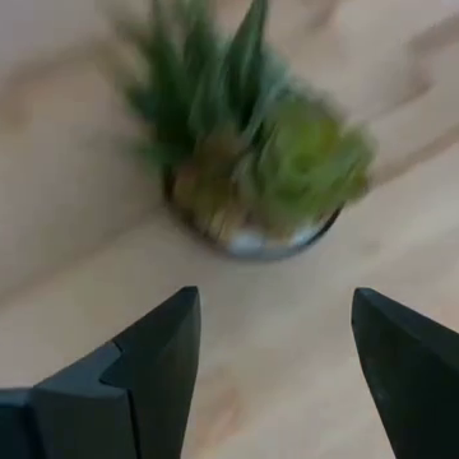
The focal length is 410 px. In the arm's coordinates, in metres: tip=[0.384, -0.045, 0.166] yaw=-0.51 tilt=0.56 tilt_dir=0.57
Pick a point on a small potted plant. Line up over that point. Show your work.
Small potted plant: at (244, 153)
Going straight down, the gripper lands at: (185, 297)
Error right in the image ≈ 0.012 m
Error up in the image ≈ 0.066 m
Image right, in the arm's axes = (cos(yaw), sin(yaw)) = (cos(-0.51), sin(-0.51)) = (0.873, -0.488)
Image up, in the arm's axes = (-sin(yaw), cos(yaw)) = (0.488, 0.873)
Move = error right × image right + error up × image up = 0.012 × (0.873, -0.488) + 0.066 × (0.488, 0.873) = (0.043, 0.052) m
New position = tip + move = (0.384, -0.045) + (0.043, 0.052) = (0.427, 0.007) m
Distance to move = √(0.043² + 0.052²) = 0.067 m
Lined up before the move (within 0.02 m)? 0.067 ≥ 0.02, so no
